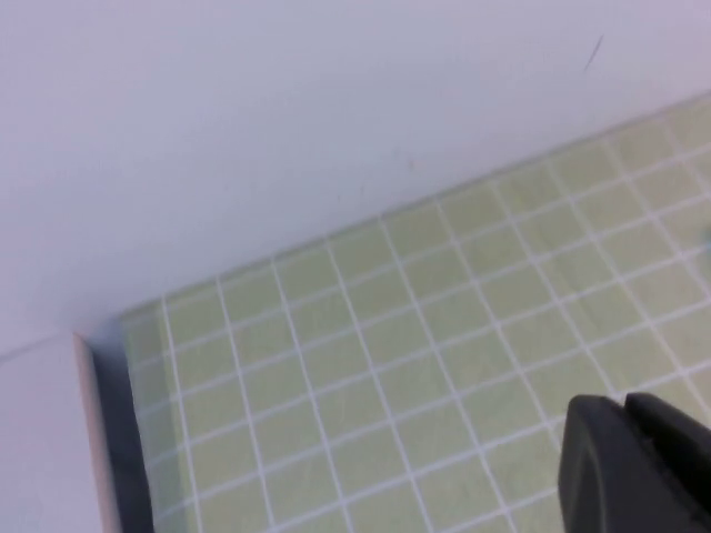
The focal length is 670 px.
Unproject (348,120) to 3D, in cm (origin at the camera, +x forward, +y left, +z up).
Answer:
(52.9, 0.3, 12.3)

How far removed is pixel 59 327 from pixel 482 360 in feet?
1.252

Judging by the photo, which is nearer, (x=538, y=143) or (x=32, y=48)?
(x=32, y=48)

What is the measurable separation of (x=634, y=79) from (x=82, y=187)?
0.470 m

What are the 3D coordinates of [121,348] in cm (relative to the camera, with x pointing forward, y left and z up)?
(66.9, 22.8, -7.2)

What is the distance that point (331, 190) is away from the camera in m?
0.588

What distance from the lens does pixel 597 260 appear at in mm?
570

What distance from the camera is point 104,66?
0.428 metres

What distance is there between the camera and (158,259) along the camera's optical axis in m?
0.588

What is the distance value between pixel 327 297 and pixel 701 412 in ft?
1.002

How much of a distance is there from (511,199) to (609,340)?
164 mm

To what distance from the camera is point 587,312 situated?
1.785 feet

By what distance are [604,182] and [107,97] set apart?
427 mm

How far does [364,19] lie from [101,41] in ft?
0.561

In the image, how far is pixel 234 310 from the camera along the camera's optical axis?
0.608m

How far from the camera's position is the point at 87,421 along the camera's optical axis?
576 millimetres

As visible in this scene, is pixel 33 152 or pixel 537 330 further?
pixel 537 330

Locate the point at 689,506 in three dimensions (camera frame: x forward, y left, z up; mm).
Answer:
(78, -39, -27)

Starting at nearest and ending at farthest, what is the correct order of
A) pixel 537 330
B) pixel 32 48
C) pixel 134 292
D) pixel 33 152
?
pixel 32 48, pixel 33 152, pixel 537 330, pixel 134 292

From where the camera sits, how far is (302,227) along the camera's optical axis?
0.615 metres

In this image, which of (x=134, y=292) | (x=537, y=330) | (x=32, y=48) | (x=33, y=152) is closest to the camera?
(x=32, y=48)

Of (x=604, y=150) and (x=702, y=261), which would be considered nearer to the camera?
(x=702, y=261)

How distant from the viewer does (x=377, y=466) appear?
50.2cm
